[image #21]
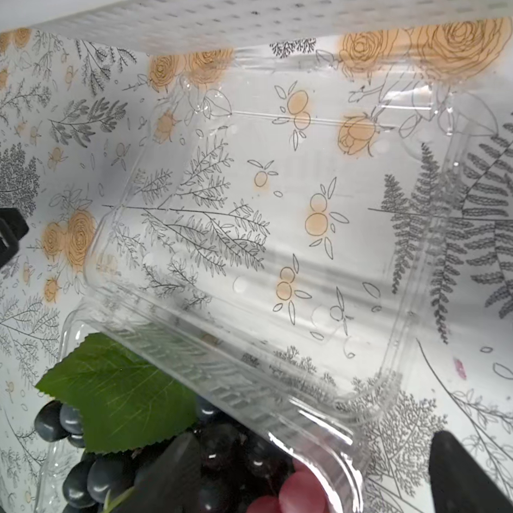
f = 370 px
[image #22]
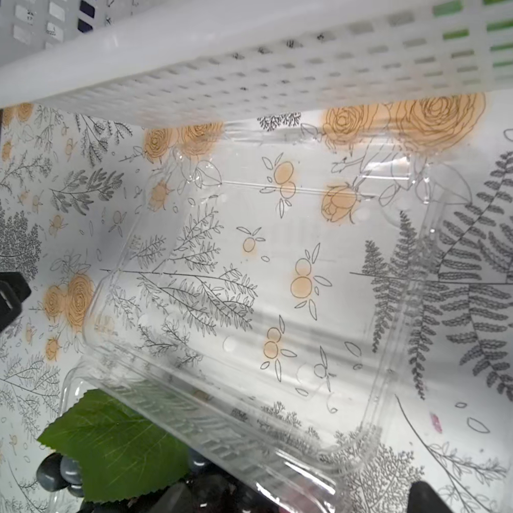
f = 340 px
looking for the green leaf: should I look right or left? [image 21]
left
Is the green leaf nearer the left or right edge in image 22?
left
